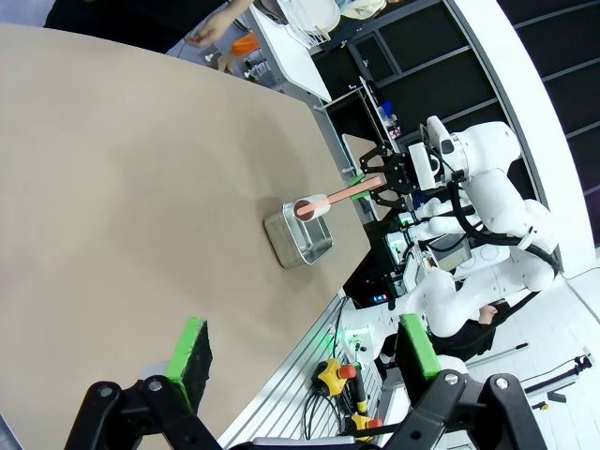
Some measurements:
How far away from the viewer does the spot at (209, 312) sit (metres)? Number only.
0.44

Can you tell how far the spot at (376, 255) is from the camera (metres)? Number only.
2.12

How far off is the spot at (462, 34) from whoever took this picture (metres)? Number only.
3.30

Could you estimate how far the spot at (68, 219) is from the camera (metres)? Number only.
0.30

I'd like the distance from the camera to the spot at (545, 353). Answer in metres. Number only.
2.33

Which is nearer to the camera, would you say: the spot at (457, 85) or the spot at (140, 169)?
spot at (140, 169)

